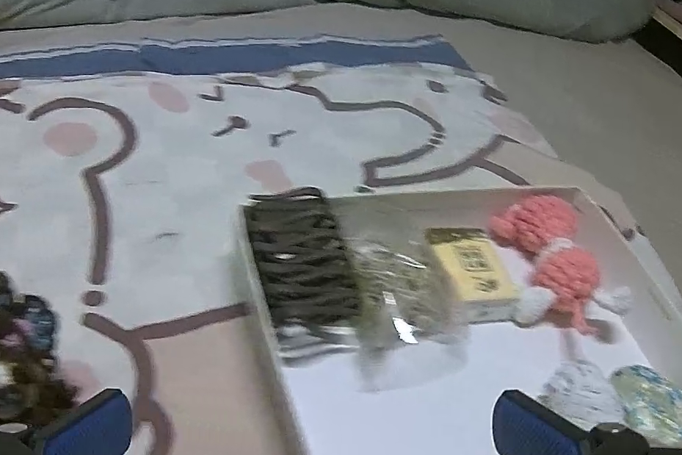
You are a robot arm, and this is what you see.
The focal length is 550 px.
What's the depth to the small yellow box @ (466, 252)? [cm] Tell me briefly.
The small yellow box @ (466, 252) sits 39.1 cm from the camera.
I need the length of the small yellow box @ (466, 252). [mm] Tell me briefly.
The true length of the small yellow box @ (466, 252), not its pixel size, is 78 mm.
